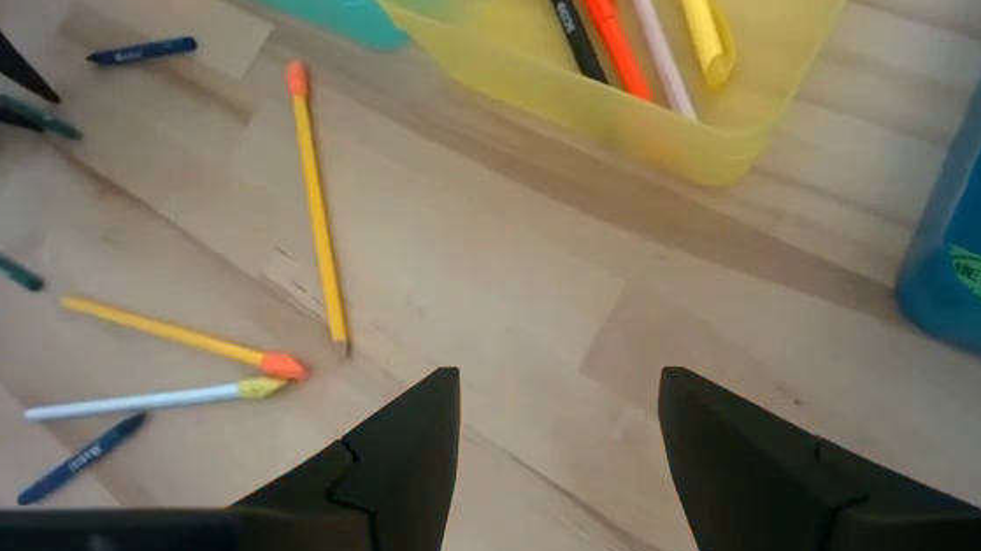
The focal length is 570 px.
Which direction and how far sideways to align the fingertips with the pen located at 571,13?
17 mm to the right
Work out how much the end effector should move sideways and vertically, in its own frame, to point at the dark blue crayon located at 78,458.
250 mm to the left; 140 mm down
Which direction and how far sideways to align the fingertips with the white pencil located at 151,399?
207 mm to the left
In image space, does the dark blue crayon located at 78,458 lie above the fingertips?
No
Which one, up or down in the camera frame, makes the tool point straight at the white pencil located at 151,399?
Down
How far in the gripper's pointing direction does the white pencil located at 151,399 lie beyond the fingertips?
169 mm
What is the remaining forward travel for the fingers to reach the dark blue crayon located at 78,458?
161 mm
